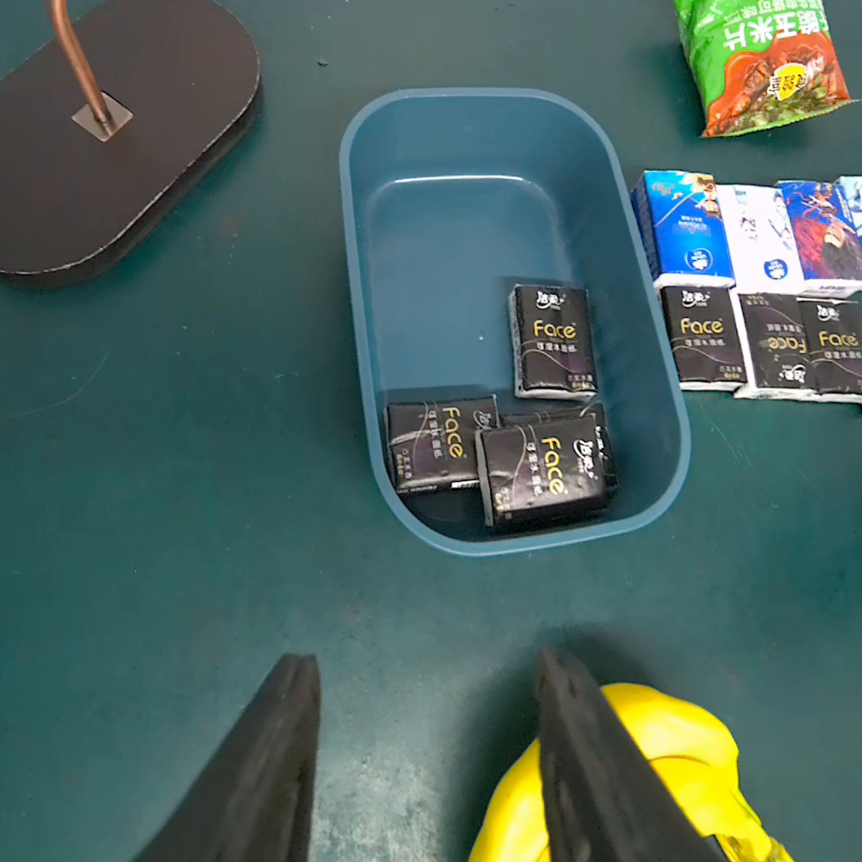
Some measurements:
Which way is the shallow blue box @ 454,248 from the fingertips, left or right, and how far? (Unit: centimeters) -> 1.4 right
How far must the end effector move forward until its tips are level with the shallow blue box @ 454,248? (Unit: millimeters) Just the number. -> 295
